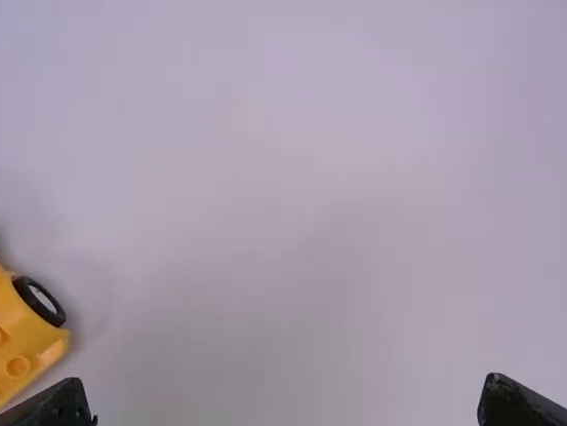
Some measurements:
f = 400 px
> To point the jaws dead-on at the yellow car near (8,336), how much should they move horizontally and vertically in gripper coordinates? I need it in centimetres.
The alignment correction needed for the yellow car near (8,336) in the gripper's own frame is 10.9 cm left and 2.6 cm down.
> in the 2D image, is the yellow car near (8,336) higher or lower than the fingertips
The yellow car near (8,336) is higher in the 2D image.
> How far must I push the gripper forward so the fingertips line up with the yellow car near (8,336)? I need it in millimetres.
The axial distance from the jaws to the yellow car near (8,336) is 56 mm.
